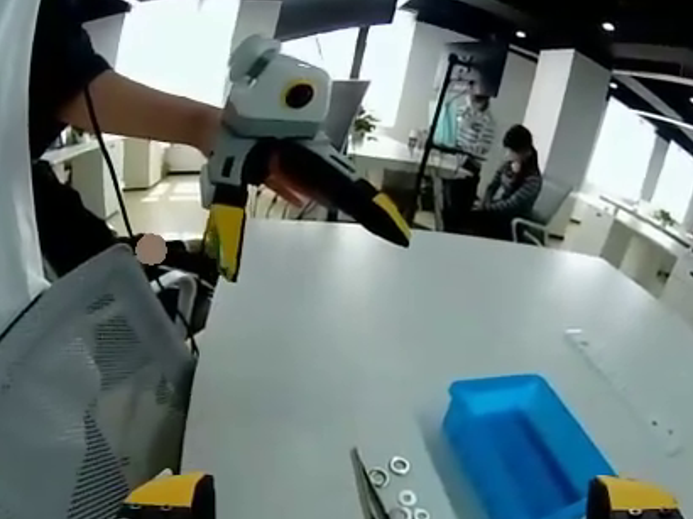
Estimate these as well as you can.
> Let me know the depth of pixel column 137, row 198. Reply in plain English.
It's 3.35 m away.
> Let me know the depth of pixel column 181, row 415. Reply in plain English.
It's 0.32 m away.
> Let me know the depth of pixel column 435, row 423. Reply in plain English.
It's 0.33 m away.
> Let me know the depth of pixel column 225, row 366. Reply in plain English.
It's 0.37 m away.
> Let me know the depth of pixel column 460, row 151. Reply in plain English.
It's 1.87 m away.
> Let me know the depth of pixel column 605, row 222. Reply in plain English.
It's 2.52 m away.
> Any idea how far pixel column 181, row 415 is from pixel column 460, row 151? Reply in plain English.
approx 1.91 m
